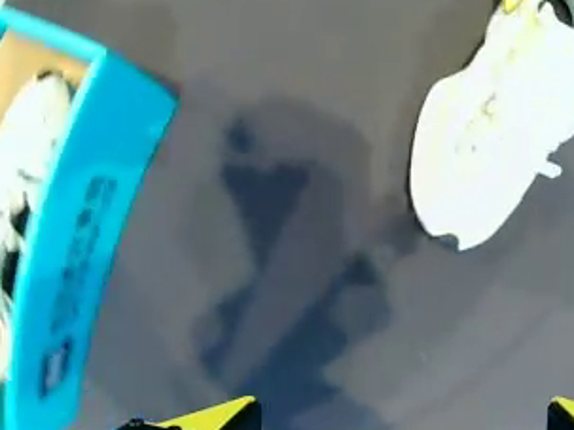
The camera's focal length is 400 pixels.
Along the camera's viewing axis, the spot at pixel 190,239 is 14.3 inches out.
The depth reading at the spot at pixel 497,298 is 13.7 inches.
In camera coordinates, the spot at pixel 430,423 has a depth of 14.1 inches.
